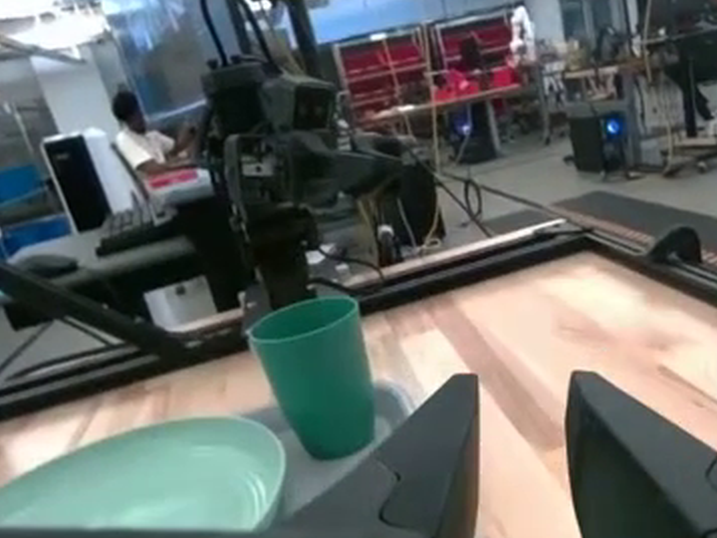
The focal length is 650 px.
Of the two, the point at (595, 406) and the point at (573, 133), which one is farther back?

point at (573, 133)

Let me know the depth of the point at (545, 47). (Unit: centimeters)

558.3

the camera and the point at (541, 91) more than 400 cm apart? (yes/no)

Yes

